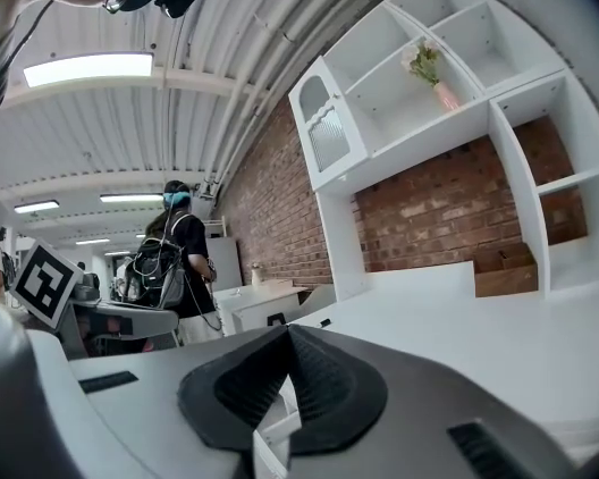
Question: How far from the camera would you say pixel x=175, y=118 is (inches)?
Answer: 63.4 inches, roughly.

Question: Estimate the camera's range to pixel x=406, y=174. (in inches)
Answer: The depth is 28.1 inches.

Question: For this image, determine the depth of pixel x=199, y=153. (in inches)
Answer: Roughly 94.8 inches from the viewpoint.

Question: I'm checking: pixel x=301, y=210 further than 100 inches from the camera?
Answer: No

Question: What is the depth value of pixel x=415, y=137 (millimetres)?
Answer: Roughly 436 millimetres from the viewpoint.

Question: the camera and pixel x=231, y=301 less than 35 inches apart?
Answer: No

